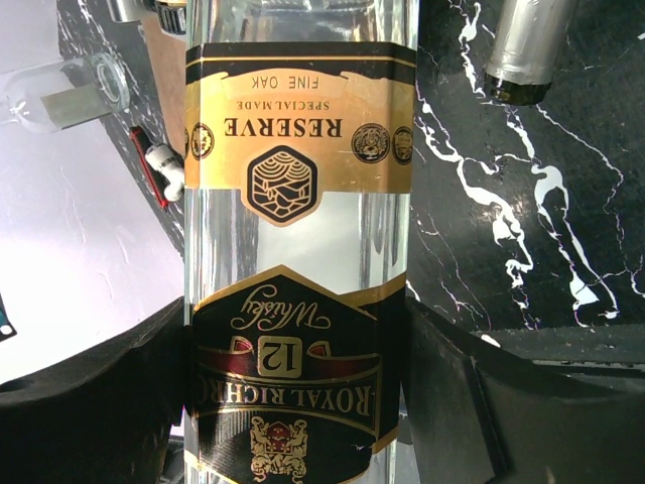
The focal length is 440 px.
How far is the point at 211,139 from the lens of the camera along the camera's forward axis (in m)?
0.111

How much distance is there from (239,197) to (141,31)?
0.560 m

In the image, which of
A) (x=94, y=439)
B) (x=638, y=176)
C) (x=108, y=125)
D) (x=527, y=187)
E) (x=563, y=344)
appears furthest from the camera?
(x=108, y=125)

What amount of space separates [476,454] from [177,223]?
80.0 centimetres

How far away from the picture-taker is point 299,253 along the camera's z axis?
0.112 metres

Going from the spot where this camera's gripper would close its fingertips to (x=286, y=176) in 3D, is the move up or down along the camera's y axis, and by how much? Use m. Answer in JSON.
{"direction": "up", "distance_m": 0.037}

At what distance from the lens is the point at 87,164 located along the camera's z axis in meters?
0.886

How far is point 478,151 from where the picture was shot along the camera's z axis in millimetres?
289

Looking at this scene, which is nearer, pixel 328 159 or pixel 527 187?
pixel 328 159

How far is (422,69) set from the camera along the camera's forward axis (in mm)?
290

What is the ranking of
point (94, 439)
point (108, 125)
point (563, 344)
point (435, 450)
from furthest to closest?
point (108, 125), point (563, 344), point (435, 450), point (94, 439)

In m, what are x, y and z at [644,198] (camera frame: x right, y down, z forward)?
(0.166, -0.023, 0.232)

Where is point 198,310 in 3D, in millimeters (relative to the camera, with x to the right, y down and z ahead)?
(-34, 19, 118)

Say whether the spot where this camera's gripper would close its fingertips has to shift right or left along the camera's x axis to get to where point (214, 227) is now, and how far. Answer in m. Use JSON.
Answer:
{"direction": "left", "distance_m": 0.020}

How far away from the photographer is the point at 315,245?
11.2 centimetres

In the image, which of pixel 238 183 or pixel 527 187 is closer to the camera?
pixel 238 183

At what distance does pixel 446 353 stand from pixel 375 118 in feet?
0.190

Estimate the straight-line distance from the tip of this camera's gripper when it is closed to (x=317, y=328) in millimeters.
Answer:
36

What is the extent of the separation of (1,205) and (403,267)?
3.052ft

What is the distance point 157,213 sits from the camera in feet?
2.909

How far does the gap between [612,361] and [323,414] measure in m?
0.270

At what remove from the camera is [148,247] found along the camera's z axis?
91.9 centimetres

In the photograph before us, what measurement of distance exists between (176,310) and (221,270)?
0.067ft

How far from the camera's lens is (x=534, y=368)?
0.275 feet

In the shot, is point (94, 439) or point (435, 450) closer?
point (94, 439)

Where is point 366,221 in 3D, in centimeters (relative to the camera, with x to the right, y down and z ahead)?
(1.1, -0.5, 11.2)

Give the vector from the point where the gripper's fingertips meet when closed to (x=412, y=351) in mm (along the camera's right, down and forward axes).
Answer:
(33, 9, -31)
